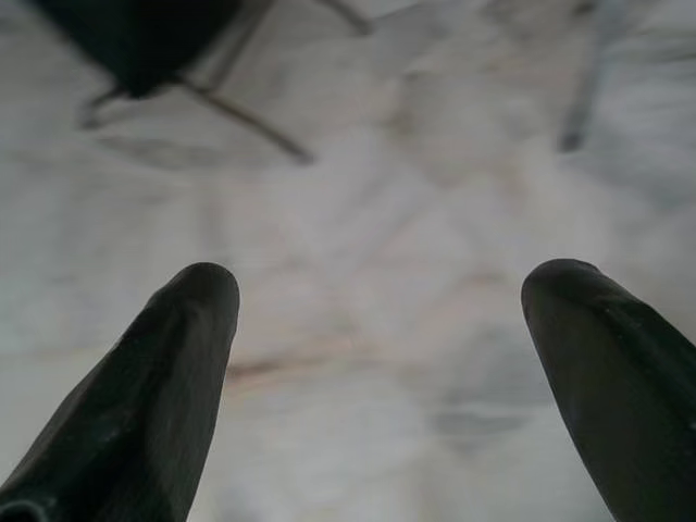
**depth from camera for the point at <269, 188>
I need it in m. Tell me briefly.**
The point at <269, 188> sits about 0.879 m away.

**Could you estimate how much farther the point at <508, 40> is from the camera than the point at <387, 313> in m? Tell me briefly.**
About 0.171 m.

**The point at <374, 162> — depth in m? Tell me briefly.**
The point at <374, 162> sits about 0.864 m away.

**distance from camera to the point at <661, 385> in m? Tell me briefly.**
Its depth is about 0.060 m.

